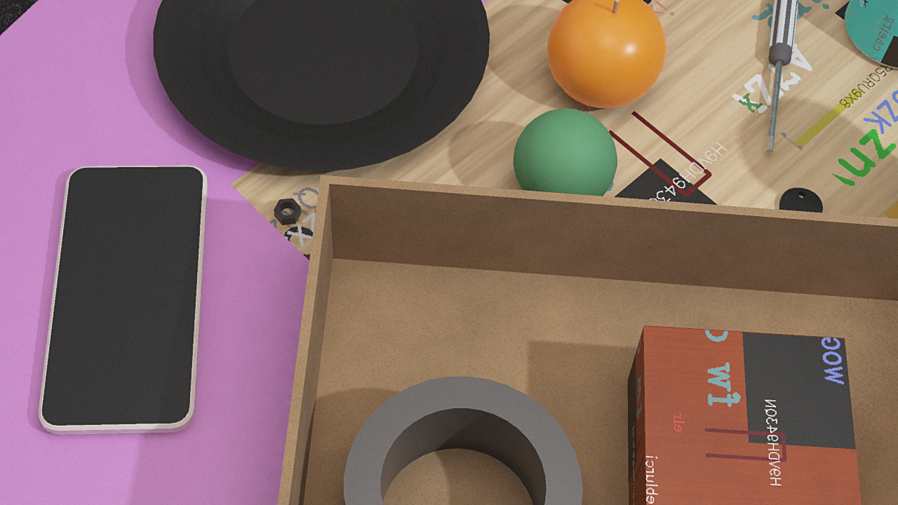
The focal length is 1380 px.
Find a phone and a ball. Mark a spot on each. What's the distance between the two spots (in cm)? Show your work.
Phone: pixel (126, 301), depth: about 72.2 cm
Ball: pixel (565, 154), depth: about 72.8 cm
Offset in the image plane: about 24.2 cm
Depth offset = 72.8 - 72.2 = 0.6 cm
Distance = sqrt(offset in the image plane^2 + depth offset^2) = sqrt(24.2^2 + 0.6^2) = 24.2 cm
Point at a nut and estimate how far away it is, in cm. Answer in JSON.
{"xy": [287, 205], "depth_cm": 76.3}
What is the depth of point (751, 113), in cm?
81.5
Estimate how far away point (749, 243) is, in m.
0.709
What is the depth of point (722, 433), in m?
0.638
